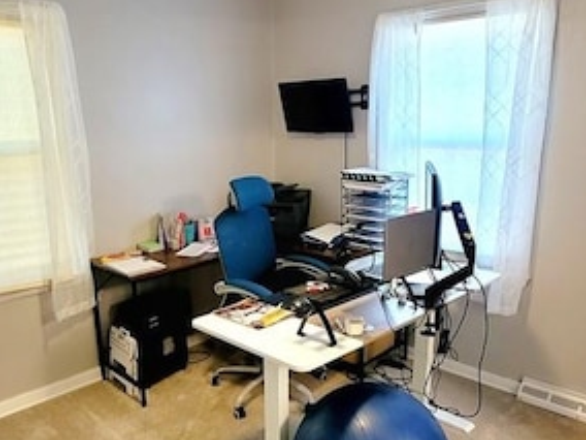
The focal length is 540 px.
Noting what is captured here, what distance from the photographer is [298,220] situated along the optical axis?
3.67 metres

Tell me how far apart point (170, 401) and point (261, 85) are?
2244 mm

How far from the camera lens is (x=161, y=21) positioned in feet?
10.8

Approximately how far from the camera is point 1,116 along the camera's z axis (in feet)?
8.67

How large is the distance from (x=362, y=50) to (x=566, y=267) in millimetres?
1743

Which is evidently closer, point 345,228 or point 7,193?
point 7,193

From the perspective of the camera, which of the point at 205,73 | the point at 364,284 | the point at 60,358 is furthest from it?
the point at 205,73

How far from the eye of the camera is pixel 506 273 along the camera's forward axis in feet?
9.50

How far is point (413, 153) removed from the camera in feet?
10.6

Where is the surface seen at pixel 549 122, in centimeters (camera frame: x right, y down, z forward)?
(127, -47, 278)

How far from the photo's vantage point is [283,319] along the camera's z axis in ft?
7.12

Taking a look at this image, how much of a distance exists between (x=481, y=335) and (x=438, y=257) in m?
0.98

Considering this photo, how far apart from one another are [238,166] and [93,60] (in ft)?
3.99

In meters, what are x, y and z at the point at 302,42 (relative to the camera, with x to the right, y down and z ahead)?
(0.06, -1.19, 3.81)

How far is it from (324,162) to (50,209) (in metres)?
1.82

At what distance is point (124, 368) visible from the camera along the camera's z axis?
3.02 meters

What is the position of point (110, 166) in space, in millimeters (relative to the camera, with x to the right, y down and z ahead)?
(-1062, -296, 3137)

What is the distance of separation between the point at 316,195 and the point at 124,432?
80.0 inches

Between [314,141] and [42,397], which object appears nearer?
[42,397]

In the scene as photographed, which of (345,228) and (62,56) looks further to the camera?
(345,228)

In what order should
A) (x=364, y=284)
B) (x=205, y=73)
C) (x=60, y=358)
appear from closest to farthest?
(x=364, y=284) → (x=60, y=358) → (x=205, y=73)

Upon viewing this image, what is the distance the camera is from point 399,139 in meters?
3.26

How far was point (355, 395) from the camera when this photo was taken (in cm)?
189
